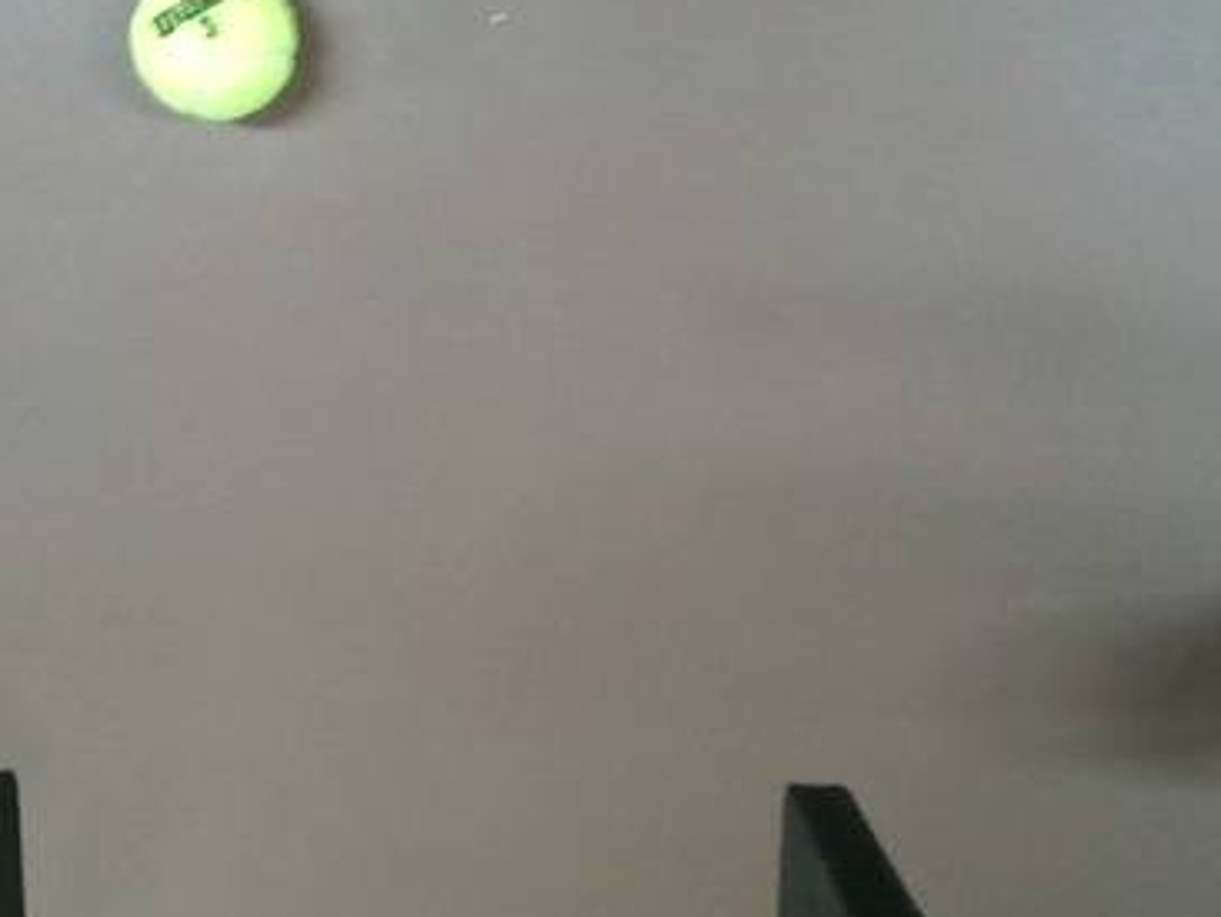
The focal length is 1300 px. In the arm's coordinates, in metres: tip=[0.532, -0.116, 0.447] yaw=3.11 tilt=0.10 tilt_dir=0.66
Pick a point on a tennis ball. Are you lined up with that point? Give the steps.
Tennis ball: at (211, 35)
Where the gripper would land: (540, 350)
Gap right in the image ≈ -0.134 m
Gap up in the image ≈ 0.143 m
Image right, in the arm's axes = (cos(yaw), sin(yaw)) = (cos(3.11), sin(3.11)) = (-1.000, 0.032)
Image up, in the arm's axes = (-sin(yaw), cos(yaw)) = (-0.032, -1.000)
Move = gap right × image right + gap up × image up = -0.134 × (-1.000, 0.032) + 0.143 × (-0.032, -1.000) = (0.129, -0.147) m
Target = tip + move = (0.532, -0.116) + (0.129, -0.147) = (0.661, -0.263) m
Length of the move = √(0.129² + (-0.147)²) = 0.196 m
Lined up (within 0.02 m)? 0.196 ≥ 0.02, so no
